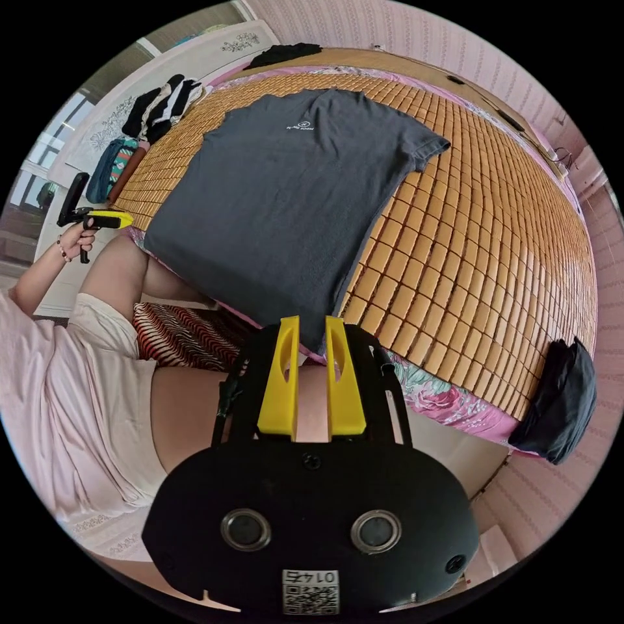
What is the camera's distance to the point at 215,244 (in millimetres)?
270

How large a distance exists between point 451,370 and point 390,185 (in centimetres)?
28.1

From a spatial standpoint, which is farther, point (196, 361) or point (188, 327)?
point (188, 327)

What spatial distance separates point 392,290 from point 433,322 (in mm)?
72

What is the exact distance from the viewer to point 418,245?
21.8 centimetres

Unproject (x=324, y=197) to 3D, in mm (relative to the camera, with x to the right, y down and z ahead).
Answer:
(18, -178, 236)

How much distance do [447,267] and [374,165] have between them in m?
0.197

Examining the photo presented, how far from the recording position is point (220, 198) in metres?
0.278

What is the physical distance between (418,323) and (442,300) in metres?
0.050

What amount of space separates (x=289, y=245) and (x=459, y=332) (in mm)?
268

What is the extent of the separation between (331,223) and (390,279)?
0.362 feet

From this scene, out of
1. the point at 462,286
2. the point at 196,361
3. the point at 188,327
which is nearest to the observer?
the point at 462,286

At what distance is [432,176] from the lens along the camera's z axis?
0.707ft

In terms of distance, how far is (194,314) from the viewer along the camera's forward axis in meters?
0.506

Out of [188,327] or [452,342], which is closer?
[452,342]

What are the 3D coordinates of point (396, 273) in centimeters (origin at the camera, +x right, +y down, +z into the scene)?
(11.1, -5.9, 22.1)

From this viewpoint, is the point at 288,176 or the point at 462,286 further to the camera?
the point at 288,176

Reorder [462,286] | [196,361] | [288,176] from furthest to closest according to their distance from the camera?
1. [196,361]
2. [288,176]
3. [462,286]

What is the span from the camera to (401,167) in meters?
0.207

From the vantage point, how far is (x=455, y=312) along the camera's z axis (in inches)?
8.08

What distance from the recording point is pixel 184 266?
11.93 inches

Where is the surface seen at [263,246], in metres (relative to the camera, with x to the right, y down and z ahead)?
(-0.072, -0.105, 0.252)

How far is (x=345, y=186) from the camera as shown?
23.0 cm
